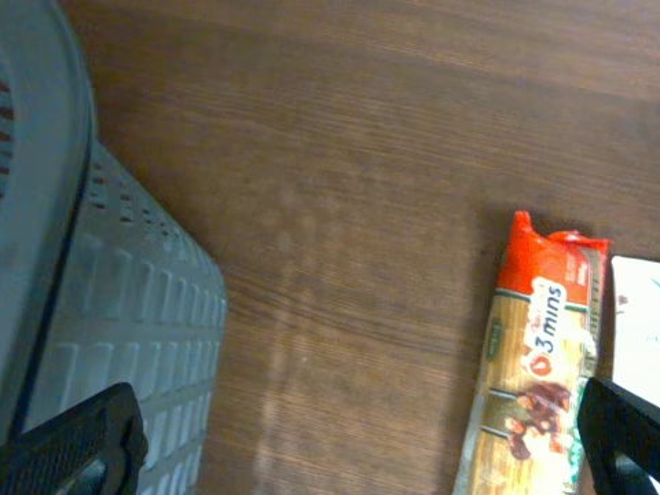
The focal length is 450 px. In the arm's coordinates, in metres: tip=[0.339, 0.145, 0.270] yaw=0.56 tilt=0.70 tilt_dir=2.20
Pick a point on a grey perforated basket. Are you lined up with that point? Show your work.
Grey perforated basket: at (18, 274)
Where the gripper would land if lowered straight down: (380, 371)
Offset right in the picture ≈ -0.067 m
Offset up in the picture ≈ 0.025 m
Picture right, in the arm's axes = (cos(yaw), sin(yaw)) = (cos(0.56), sin(0.56)) = (0.847, 0.531)
Picture up, in the arm's axes = (-sin(yaw), cos(yaw)) = (-0.531, 0.847)
Move = offset right * picture right + offset up * picture up = -0.067 * (0.847, 0.531) + 0.025 * (-0.531, 0.847) = (-0.070, -0.014) m
Target = tip + move = (0.339, 0.145) + (-0.070, -0.014) = (0.269, 0.131) m
Length of the move = sqrt((-0.070)^2 + (-0.014)^2) = 0.071 m
Lined up (within 0.02 m)? 0.071 >= 0.02, so no
